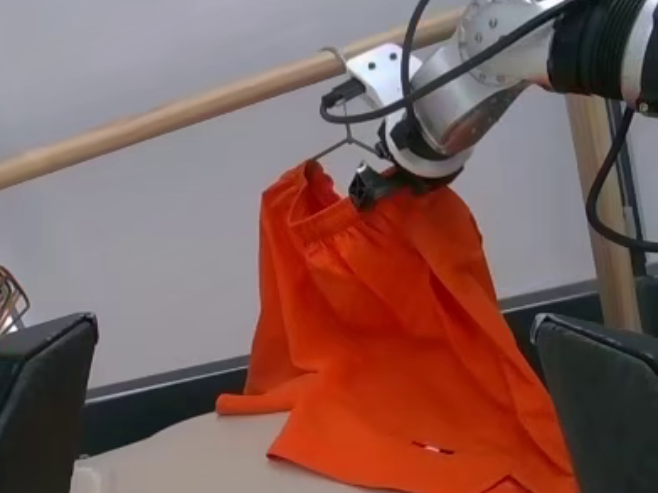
More than 20 inches between the camera and the bright orange shorts at 389,337? Yes or no?

yes

More than 19 inches between the camera and the wooden rod at 137,132? Yes or no?

yes

More than 7 inches between the camera and point 574,345? Yes or no?

no

